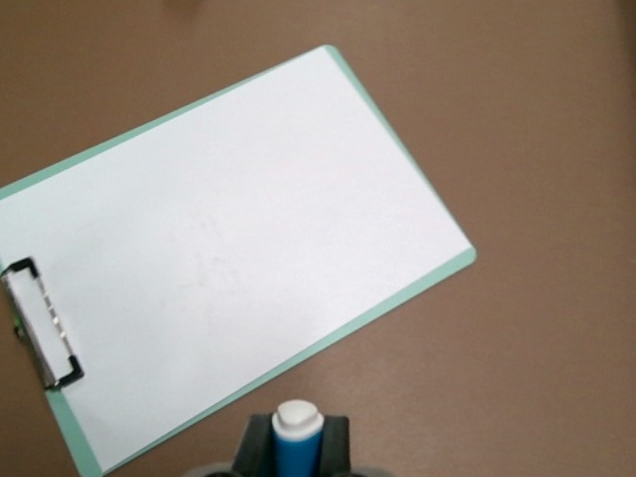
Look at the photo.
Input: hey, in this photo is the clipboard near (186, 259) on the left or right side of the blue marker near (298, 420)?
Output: Left
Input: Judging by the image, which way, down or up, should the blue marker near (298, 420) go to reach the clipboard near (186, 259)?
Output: Up
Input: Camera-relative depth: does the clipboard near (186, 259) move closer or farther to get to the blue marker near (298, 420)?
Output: Closer
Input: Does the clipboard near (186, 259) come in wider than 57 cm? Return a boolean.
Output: False
